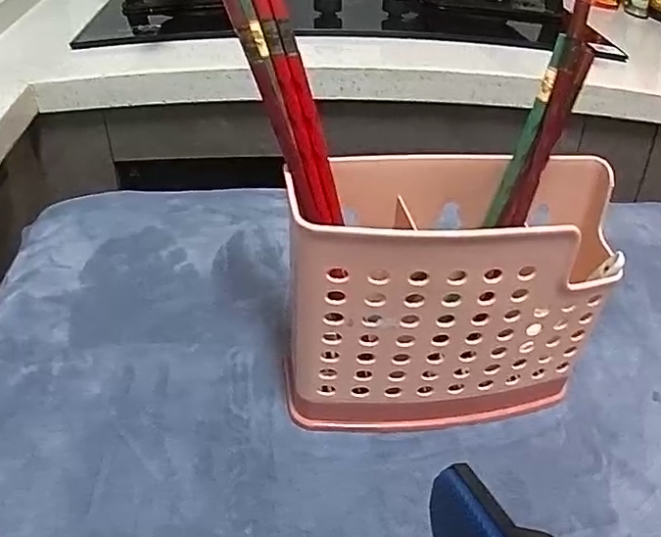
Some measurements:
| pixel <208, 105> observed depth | 65.9 cm |
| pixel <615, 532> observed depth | 30.5 cm |
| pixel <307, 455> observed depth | 33.8 cm |
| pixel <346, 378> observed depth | 32.6 cm |
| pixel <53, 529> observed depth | 28.3 cm |
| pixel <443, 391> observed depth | 34.0 cm |
